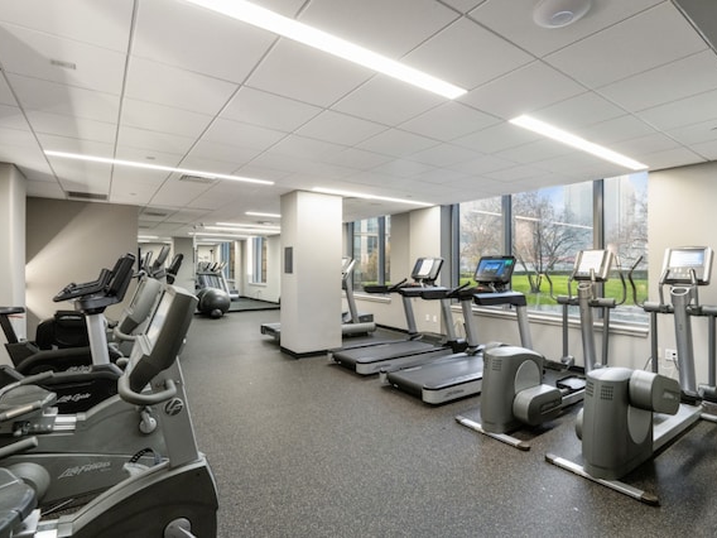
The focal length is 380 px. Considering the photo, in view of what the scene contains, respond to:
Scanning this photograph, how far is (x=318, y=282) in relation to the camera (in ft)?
19.6

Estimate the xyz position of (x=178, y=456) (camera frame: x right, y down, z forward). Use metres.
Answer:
(-0.73, 0.76, 1.52)

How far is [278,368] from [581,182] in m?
4.88

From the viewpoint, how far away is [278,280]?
13.0m

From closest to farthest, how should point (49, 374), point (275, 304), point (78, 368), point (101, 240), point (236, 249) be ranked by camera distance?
point (49, 374) < point (78, 368) < point (101, 240) < point (275, 304) < point (236, 249)

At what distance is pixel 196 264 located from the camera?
37.7 ft

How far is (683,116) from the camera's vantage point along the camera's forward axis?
2.97 m

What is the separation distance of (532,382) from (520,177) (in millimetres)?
2708

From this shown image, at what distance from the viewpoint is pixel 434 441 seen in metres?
3.10

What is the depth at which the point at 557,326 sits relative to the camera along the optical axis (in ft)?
17.6

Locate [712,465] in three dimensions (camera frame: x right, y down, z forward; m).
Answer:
(2.51, 1.39, 2.75)

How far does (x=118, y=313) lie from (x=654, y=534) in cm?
825

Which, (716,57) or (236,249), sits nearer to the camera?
(716,57)

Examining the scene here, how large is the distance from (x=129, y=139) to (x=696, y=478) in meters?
5.22

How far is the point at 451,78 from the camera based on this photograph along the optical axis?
242cm

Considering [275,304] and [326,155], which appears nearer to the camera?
[326,155]

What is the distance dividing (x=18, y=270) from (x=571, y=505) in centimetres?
620

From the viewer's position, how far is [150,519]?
146 cm

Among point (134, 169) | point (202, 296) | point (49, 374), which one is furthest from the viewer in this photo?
point (202, 296)

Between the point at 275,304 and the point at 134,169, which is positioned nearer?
the point at 134,169

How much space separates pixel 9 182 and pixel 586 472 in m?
6.35

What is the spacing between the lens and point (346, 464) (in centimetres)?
271

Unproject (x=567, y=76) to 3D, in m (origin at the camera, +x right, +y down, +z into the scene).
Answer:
(1.30, -1.20, 2.40)
